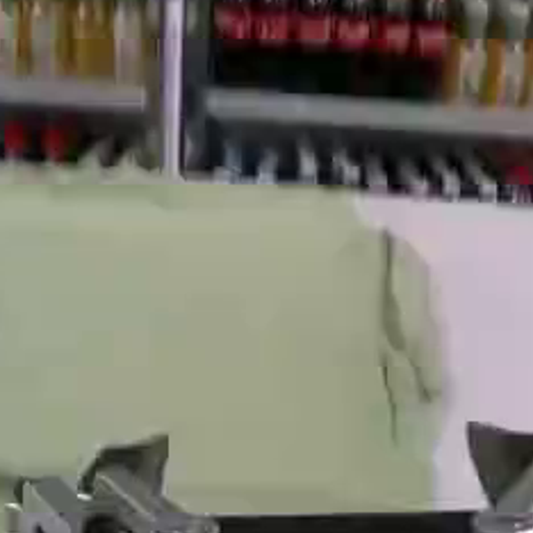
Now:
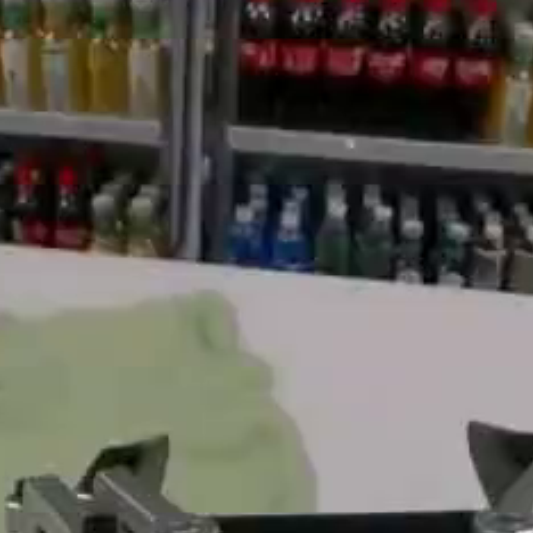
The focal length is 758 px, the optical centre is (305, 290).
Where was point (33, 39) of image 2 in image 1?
[21, 9]
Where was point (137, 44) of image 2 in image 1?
[122, 13]
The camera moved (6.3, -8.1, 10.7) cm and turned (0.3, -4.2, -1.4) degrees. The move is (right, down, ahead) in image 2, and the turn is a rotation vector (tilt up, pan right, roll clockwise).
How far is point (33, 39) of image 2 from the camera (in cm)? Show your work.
Same point in image 1: (21, 9)
Lens distortion: small
Corrected for the turn = (21, 9) rotated by (-0.3, 4.2, 1.4) degrees = (90, 14)
Shift in x = 90 − 33 = 57 px
Pixels from centre = 90 − 305 = -215 px
Depth = (focal length × move right − pixels from centre × move ahead) ÷ shift = (758 × 6.3 − (-215) × 10.7) ÷ 57 = (4775.4 − (-2300.5)) ÷ 57 = 7075.9 ÷ 57 = 124.1 cm
